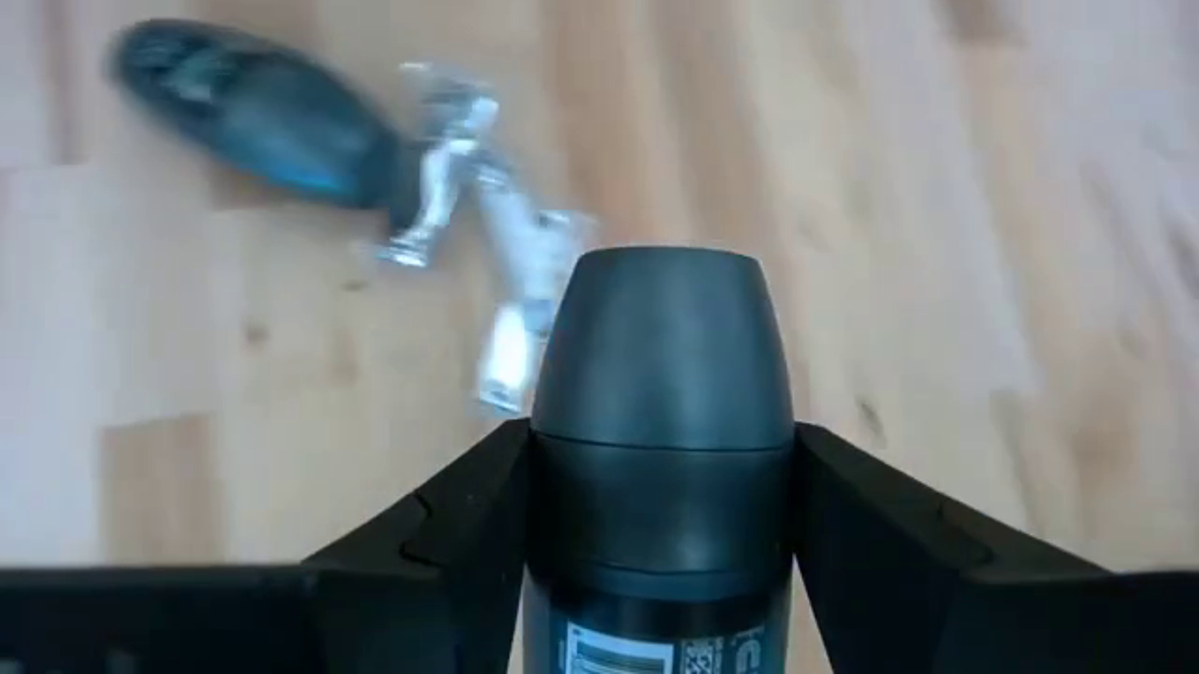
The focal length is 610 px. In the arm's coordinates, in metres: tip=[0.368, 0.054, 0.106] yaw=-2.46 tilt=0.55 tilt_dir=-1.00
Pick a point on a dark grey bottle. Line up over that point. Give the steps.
Dark grey bottle: at (660, 401)
Spot straight below the gripper: (657, 444)
Gap right in the image: about -0.003 m
Gap up in the image: about 0.006 m
Image right, in the arm's axes = (cos(yaw), sin(yaw)) = (cos(-2.46), sin(-2.46)) = (-0.777, -0.630)
Image up, in the arm's axes = (-sin(yaw), cos(yaw)) = (0.630, -0.777)
Move = gap right * image right + gap up * image up = -0.003 * (-0.777, -0.630) + 0.006 * (0.630, -0.777) = (0.006, -0.003) m
New position = tip + move = (0.368, 0.054) + (0.006, -0.003) = (0.374, 0.051) m
Distance to move = sqrt(0.006^2 + (-0.003)^2) = 0.007 m
Lined up before moving (within 0.02 m)? 0.007 < 0.02, so yes
